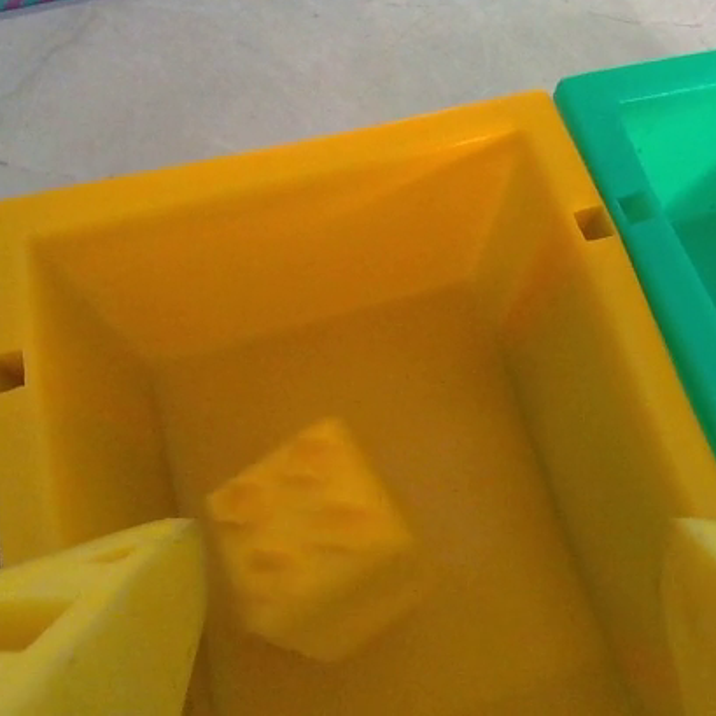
<question>what's the in-plane offset to the bin at column 282, row 191 from the tool tip's line
[centimetres] No need to be exact.</question>
<answer>It needs 3 cm left and 3 cm up.</answer>
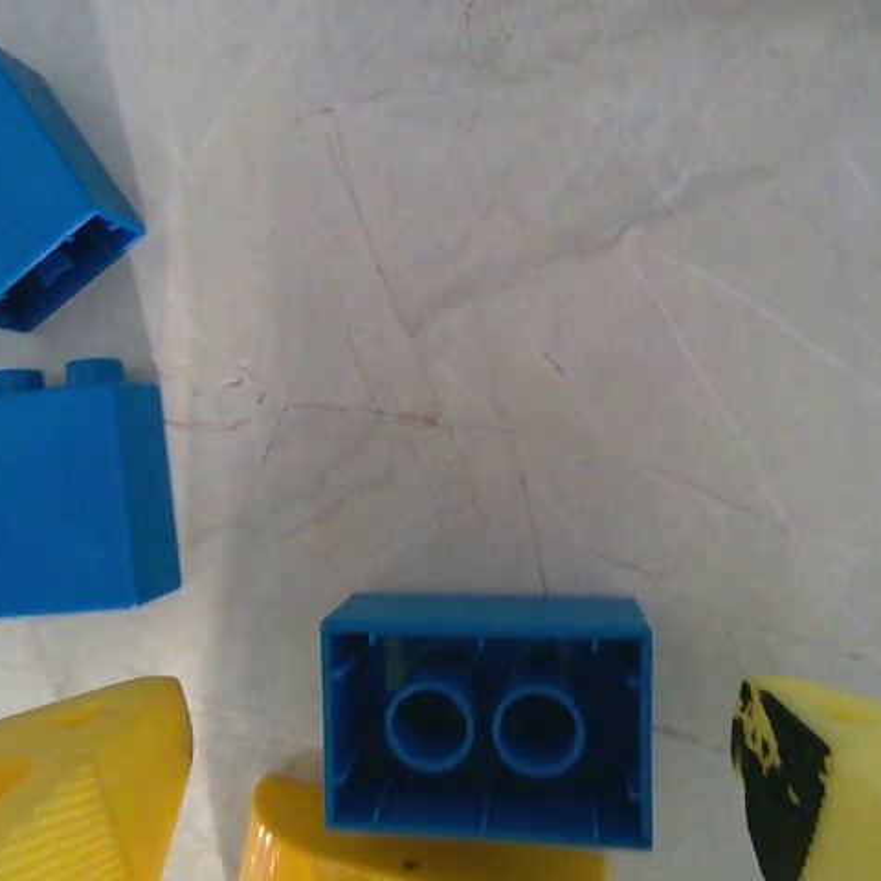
<question>what's the in-plane offset to the yellow brick at column 283, row 836 from the tool tip's line
[centimetres] No need to be exact.</question>
<answer>It needs 3 cm left and 4 cm down.</answer>
